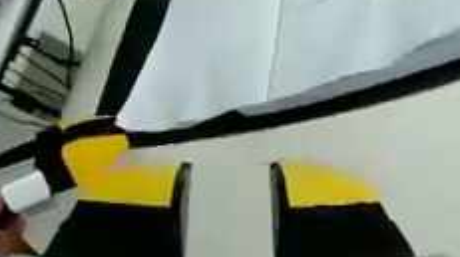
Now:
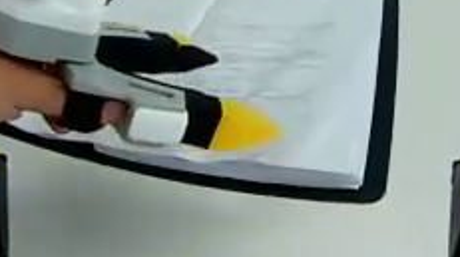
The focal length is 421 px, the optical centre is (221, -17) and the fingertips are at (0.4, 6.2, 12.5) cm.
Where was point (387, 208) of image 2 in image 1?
out of view
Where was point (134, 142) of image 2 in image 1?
[285, 87]
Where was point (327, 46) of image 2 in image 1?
out of view
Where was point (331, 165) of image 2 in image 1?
out of view
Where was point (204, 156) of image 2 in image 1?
[382, 57]
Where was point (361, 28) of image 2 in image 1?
out of view
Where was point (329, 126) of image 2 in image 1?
out of view
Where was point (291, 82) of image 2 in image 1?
out of view
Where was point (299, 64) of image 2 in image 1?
out of view
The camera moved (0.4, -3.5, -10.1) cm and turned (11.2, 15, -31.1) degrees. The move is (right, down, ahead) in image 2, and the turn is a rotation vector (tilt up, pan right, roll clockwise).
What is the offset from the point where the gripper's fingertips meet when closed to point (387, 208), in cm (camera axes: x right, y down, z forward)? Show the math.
Match in image 1: out of view, so can't triangulate
Depth ≈ 21.1 cm
Right of the camera ≈ 9.8 cm
Down from the camera ≈ 13.4 cm
Offset = (right, down, depth) − fingertips = (9.8, 13.4, 21.1) − (0.4, 6.2, 12.5) = (9.4, 7.2, 8.6) cm
If I closed now, would that point be between the fingertips? no
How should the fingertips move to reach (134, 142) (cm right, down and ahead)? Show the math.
Match in image 1: (285, 87)
Lens distortion: too large to triangulate
Depth ≈ 22.9 cm
Right of the camera ≈ -5.1 cm
Down from the camera ≈ 9.3 cm
Offset = (right, down, depth) − fingertips = (-5.1, 9.3, 22.9) − (0.4, 6.2, 12.5) = (-5.5, 3.1, 10.4) cm
If I closed now, would that point be between the fingertips? no
